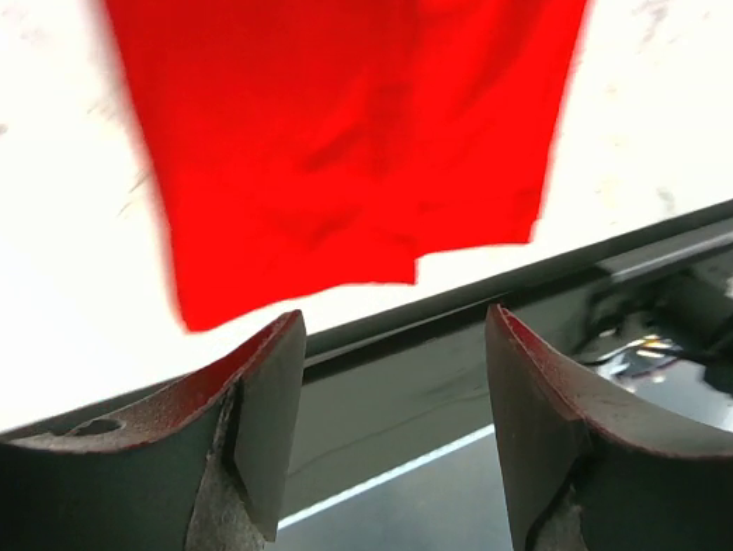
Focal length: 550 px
Verify: the spot at 233,89 has smaller depth from the camera than the spot at 458,193. Write 1 for yes and 0 for no.
Answer:
1
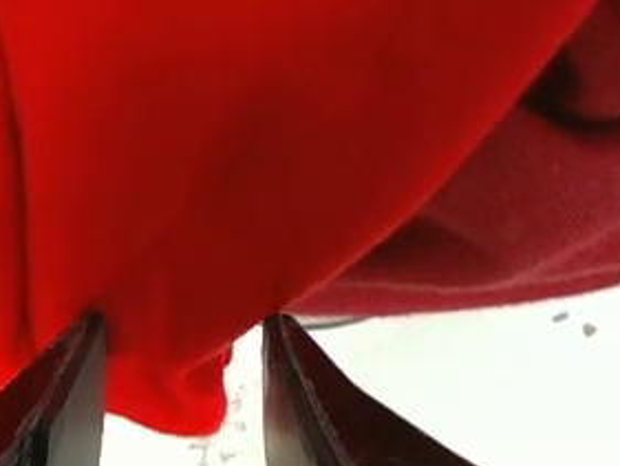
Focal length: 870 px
Verify: the spot at 3,208 has smaller depth from the camera than the spot at 221,7. Write 1 for yes and 0 for no.
Answer:
0
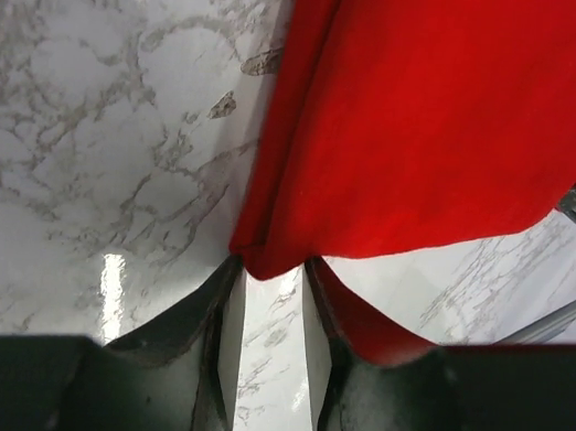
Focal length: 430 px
Verify: the spot at 6,30 has smaller depth from the camera than the spot at 262,287. Write 1 for yes and 0 for no.
Answer:
1
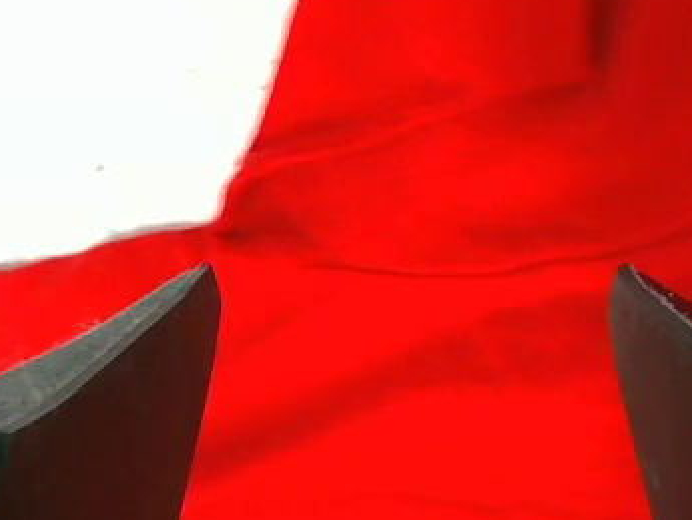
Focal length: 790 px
Verify: the spot at 169,456 has smaller depth from the camera than the spot at 366,103. Write 1 for yes and 0 for no.
Answer:
1
